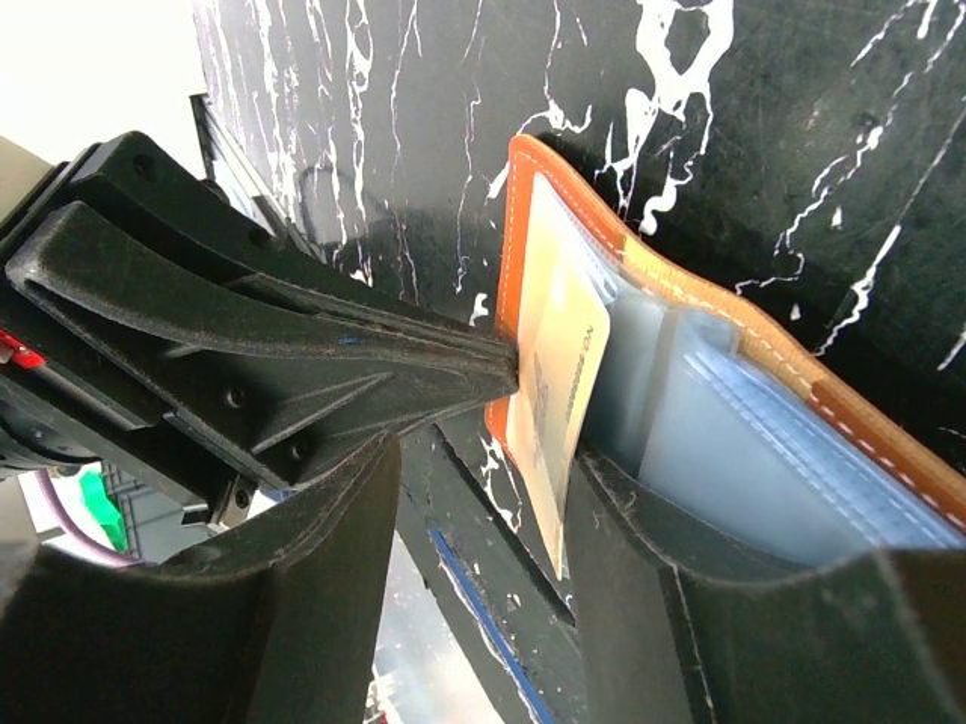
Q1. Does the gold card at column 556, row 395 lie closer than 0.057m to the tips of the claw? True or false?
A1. True.

